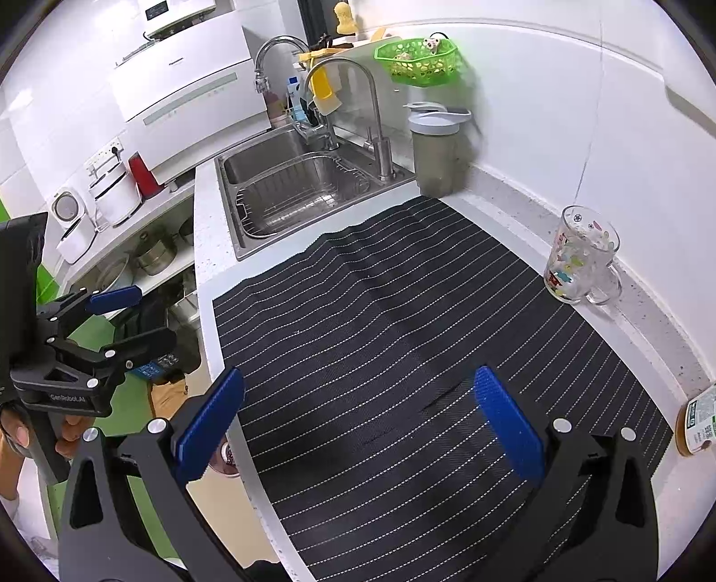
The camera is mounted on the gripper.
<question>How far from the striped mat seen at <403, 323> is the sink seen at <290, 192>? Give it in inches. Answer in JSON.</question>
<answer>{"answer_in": 23.6}</answer>
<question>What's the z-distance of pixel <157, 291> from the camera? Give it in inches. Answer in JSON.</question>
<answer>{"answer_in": 47.3}</answer>
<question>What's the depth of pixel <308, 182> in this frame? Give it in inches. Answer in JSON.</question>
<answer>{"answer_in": 30.2}</answer>
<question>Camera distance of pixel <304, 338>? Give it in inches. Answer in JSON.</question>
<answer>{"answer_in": 13.6}</answer>
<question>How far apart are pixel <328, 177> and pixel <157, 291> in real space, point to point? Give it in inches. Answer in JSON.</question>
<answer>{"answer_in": 45.0}</answer>
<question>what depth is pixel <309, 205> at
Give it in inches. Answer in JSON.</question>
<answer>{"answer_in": 31.1}</answer>
